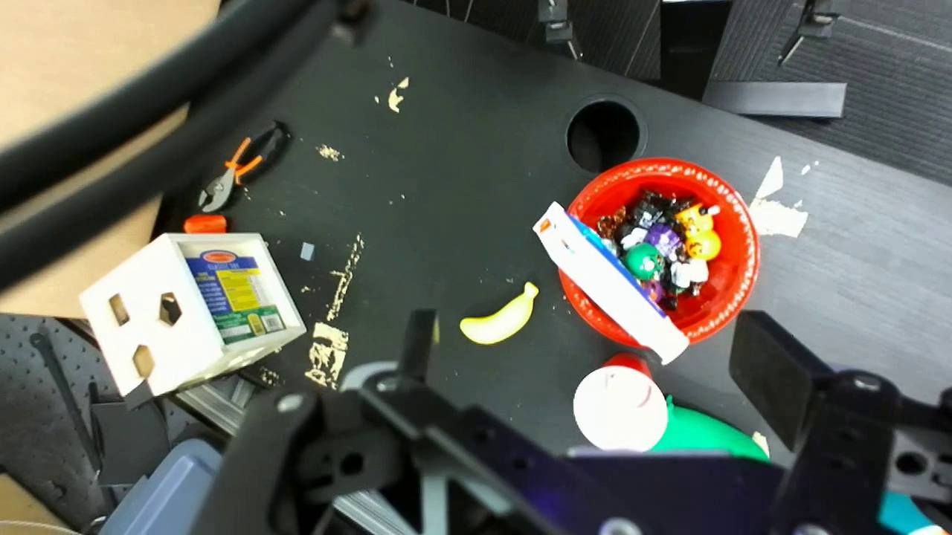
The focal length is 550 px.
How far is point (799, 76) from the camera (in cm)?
116.0
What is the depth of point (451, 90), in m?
0.600
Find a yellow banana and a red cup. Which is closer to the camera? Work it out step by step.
Yellow banana: pixel (499, 319), depth ≈ 57.6 cm
Red cup: pixel (619, 408), depth ≈ 47.3 cm
Depths: 47.3 < 57.6
Closer to the camera: red cup
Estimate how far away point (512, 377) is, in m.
0.603
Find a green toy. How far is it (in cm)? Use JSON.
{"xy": [706, 430], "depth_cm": 50.3}
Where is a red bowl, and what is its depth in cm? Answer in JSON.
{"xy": [732, 286], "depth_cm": 48.4}
